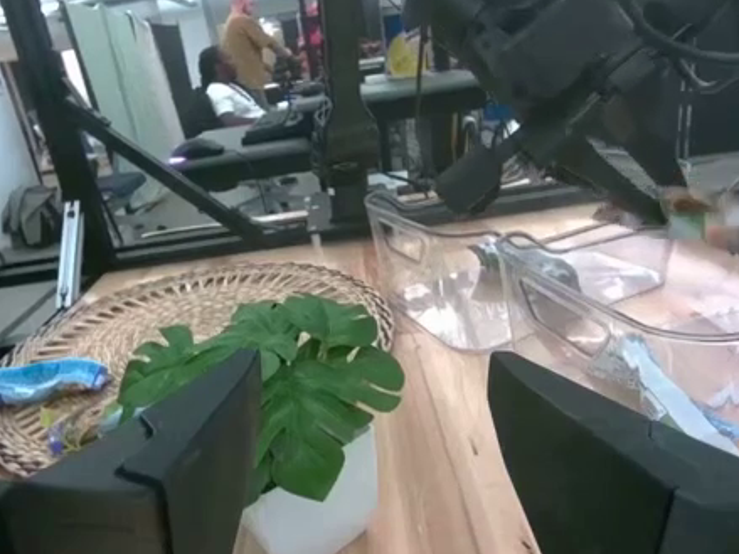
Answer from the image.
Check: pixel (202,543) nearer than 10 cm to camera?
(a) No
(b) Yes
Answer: (b)
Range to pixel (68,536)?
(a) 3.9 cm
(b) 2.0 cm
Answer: (a)
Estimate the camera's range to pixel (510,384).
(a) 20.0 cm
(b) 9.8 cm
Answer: (b)
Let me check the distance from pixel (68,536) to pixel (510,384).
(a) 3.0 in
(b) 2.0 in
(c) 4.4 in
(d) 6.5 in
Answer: (a)
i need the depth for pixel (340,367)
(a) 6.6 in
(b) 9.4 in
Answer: (b)
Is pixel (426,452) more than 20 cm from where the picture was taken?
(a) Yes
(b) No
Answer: (a)
